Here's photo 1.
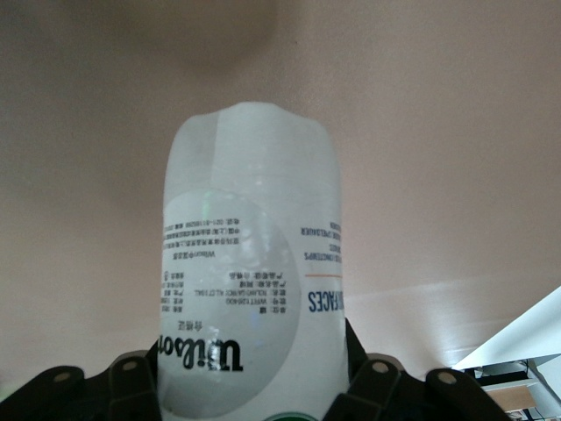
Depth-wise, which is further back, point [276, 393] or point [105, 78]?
Point [105, 78]
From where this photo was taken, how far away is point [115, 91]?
Approx. 0.188 meters
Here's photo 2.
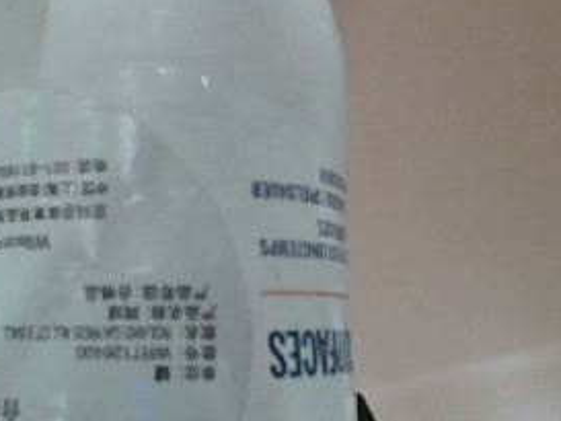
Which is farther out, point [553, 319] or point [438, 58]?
Point [553, 319]
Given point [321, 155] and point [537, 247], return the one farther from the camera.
Point [537, 247]
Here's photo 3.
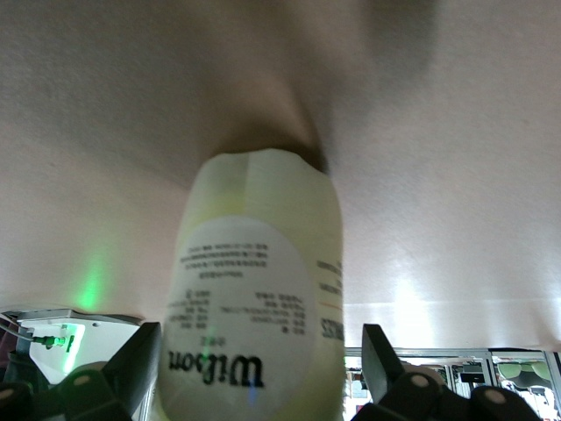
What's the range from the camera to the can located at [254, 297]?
Approx. 0.110 meters
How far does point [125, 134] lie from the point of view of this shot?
Approx. 0.137 meters
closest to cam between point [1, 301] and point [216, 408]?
Point [216, 408]
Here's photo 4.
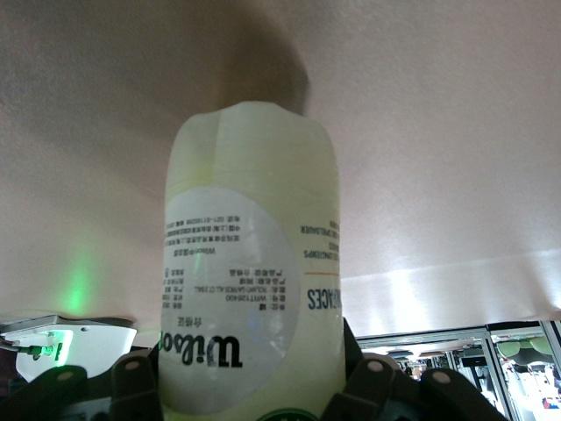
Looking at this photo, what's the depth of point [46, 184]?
Approx. 0.204 meters
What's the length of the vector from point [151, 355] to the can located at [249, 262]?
Approx. 0.054 meters
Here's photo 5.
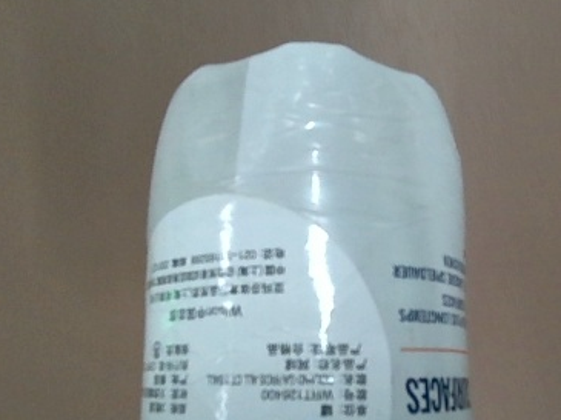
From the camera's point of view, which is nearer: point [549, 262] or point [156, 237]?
Point [156, 237]
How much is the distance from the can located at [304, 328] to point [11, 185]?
Approx. 0.181 meters
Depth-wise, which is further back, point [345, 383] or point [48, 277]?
Point [48, 277]
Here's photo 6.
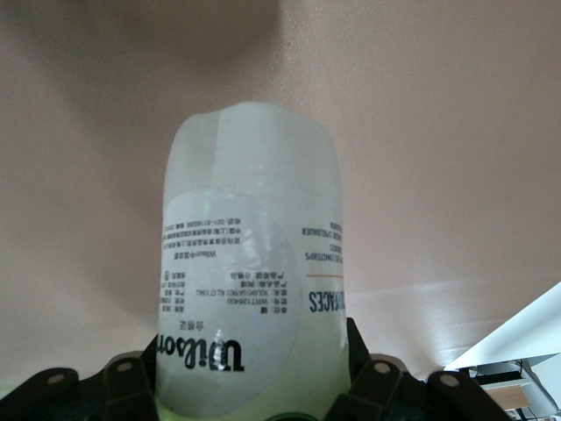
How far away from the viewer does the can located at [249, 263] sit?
Approx. 0.102 meters
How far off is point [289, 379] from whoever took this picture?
Approx. 0.099 meters
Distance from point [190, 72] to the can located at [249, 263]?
Approx. 0.133 meters
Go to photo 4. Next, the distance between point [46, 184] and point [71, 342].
Approx. 0.468 meters
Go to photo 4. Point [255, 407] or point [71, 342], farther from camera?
Point [71, 342]
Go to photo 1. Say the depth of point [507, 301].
Approx. 0.575 meters
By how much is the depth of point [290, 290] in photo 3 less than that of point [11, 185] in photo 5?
0.132 meters
